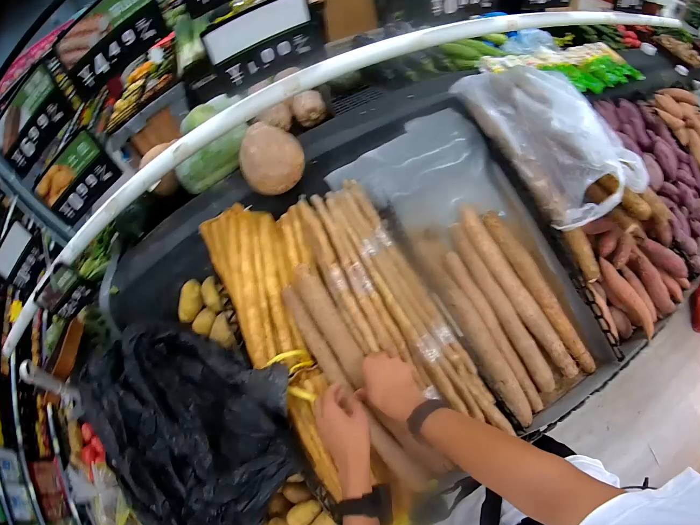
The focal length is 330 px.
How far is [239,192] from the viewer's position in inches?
33.48

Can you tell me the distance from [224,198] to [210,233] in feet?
0.568

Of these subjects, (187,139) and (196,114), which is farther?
(196,114)

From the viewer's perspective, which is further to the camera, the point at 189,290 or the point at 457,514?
the point at 189,290

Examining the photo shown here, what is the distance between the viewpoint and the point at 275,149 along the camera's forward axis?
0.691 metres

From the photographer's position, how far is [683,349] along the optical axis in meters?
1.267

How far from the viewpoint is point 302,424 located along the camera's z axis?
22.22 inches

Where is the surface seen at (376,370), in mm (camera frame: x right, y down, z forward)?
(37, 169, 504)

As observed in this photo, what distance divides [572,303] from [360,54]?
75.7cm

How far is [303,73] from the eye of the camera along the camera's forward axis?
0.635m

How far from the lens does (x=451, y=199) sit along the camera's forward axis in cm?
75.1

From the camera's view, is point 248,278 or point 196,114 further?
point 196,114

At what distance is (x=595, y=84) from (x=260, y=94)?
1051mm

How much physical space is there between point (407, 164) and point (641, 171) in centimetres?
54.1

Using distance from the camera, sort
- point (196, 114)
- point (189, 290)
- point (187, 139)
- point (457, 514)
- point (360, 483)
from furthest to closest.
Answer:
point (196, 114)
point (189, 290)
point (187, 139)
point (457, 514)
point (360, 483)

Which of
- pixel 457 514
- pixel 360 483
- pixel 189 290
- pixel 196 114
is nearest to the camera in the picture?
pixel 360 483

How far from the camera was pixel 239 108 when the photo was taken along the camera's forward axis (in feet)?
2.065

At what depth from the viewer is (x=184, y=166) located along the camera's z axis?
2.925ft

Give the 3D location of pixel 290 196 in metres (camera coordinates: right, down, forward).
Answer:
(-0.148, -0.158, 0.793)

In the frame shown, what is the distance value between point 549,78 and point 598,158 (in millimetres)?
261

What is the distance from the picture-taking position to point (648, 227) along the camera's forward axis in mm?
605

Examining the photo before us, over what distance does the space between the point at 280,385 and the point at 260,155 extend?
1.567 ft

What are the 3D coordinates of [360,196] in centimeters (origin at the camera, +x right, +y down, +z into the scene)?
(1.9, -14.4, 72.3)
